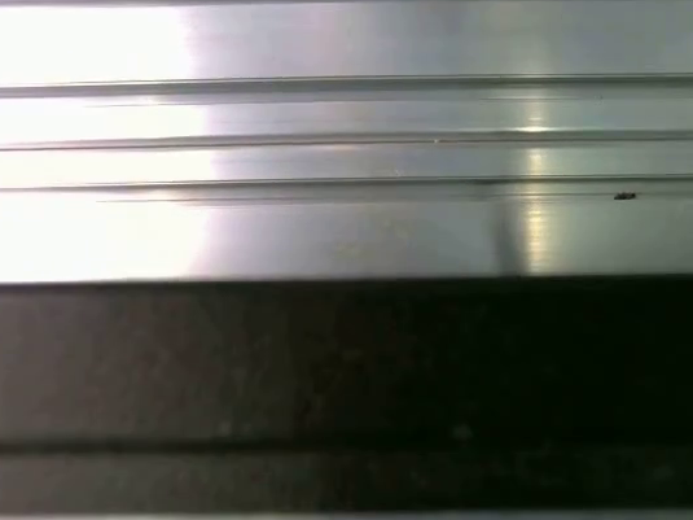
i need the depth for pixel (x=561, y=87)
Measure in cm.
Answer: I'd say 20.4 centimetres.
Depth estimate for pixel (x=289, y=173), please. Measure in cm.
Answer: I'd say 20.6 centimetres.
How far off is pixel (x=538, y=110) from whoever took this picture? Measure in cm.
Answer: The depth is 20.5 centimetres.
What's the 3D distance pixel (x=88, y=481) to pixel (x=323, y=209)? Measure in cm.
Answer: roughly 13.0 centimetres
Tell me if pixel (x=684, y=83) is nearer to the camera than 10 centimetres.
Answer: no
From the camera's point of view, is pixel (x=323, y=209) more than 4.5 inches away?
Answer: yes
